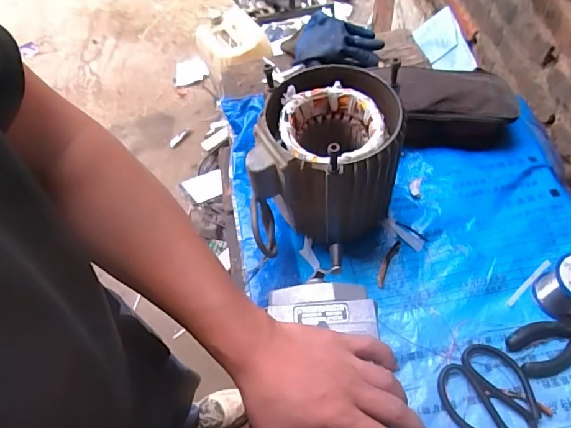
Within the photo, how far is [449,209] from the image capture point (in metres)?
0.603

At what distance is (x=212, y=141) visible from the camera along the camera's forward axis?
5.483 feet

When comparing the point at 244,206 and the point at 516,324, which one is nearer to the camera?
the point at 516,324

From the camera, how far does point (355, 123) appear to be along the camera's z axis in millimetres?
535

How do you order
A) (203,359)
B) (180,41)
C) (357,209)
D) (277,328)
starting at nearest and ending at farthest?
(277,328) < (357,209) < (203,359) < (180,41)

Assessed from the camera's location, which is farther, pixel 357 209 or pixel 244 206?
pixel 244 206

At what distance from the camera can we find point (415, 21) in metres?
1.307

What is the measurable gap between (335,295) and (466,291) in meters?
0.214

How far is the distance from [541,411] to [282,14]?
1807 millimetres

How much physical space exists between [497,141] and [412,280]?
0.262 metres

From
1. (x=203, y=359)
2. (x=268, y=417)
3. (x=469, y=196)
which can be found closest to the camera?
(x=268, y=417)

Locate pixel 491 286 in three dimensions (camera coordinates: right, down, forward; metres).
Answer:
(0.257, 0.090, 0.536)

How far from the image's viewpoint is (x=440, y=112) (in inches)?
24.42

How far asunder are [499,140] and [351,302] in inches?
15.48

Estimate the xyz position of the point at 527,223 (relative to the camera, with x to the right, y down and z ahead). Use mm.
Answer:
(326, 13, 577)

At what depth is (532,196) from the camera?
603mm

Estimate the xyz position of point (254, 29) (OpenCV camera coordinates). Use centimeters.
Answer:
(-11.5, -68.4, 161.1)

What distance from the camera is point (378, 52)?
0.786m

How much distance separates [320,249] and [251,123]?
230 millimetres

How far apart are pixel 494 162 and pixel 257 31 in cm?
119.5

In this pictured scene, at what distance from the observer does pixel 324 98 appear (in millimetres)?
524

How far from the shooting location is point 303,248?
584mm

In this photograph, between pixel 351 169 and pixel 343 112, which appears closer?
pixel 351 169
